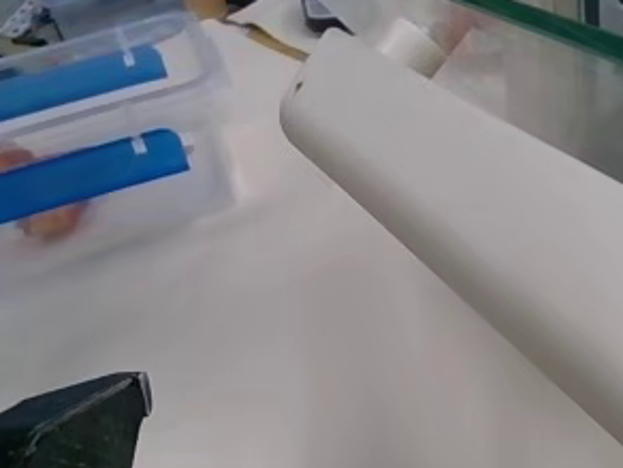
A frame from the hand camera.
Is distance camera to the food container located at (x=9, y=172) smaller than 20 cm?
No
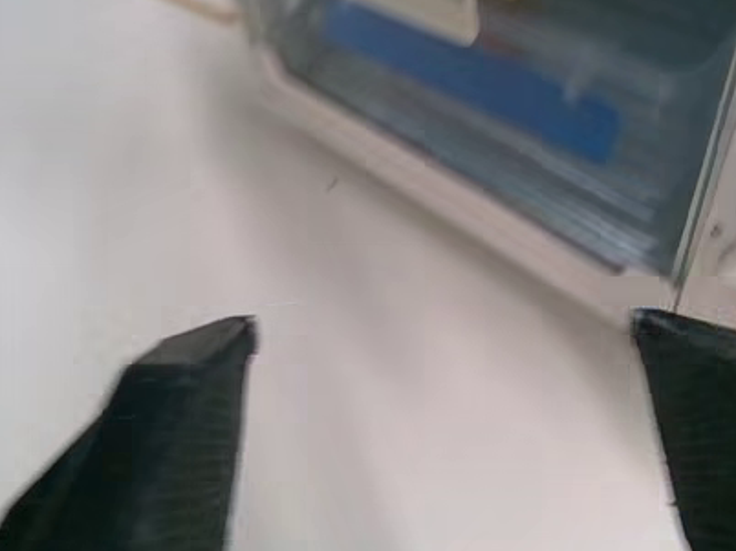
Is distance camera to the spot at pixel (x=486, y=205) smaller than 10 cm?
No
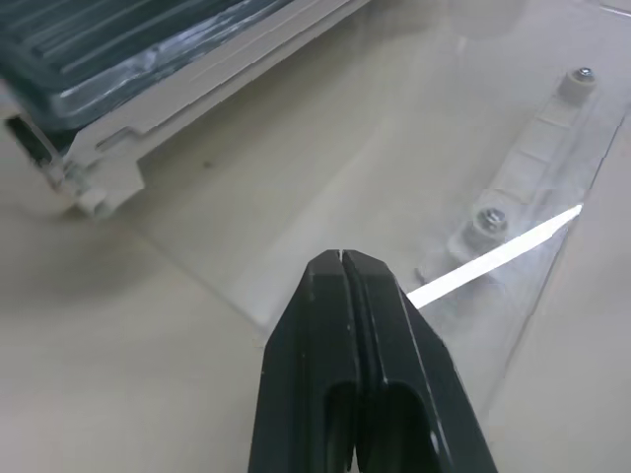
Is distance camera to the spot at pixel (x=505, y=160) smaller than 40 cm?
Yes
